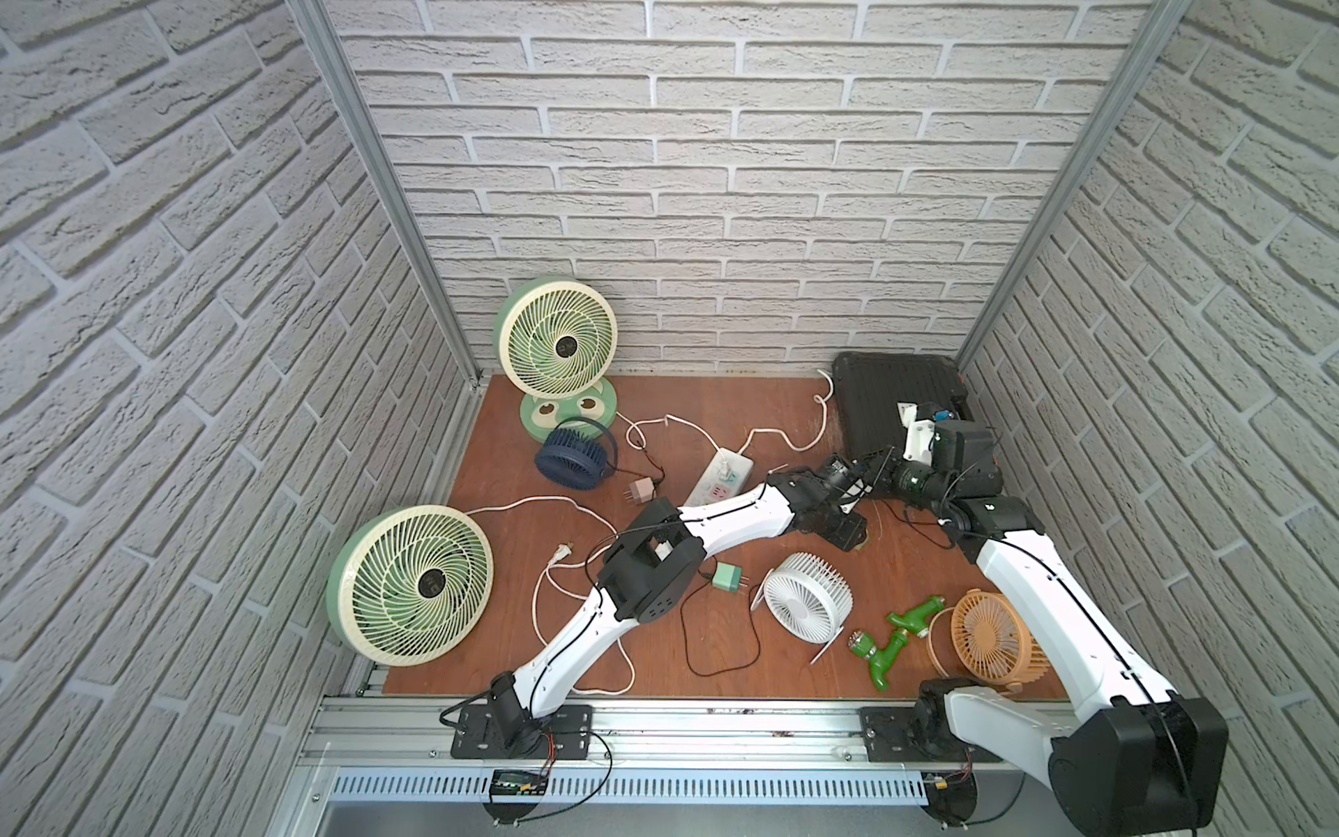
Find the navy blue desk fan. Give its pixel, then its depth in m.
(570, 457), 0.929 m
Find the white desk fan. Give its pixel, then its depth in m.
(807, 598), 0.767 m
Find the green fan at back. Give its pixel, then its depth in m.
(556, 335), 0.930 m
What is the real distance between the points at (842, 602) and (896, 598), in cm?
18.7
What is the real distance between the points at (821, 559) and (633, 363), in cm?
67.1
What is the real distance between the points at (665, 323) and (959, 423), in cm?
68.1
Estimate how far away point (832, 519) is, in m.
0.817
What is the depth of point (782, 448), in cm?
108.2
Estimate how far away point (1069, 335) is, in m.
0.896
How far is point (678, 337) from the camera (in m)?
1.180
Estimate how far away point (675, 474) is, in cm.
102.6
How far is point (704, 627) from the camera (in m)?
0.856
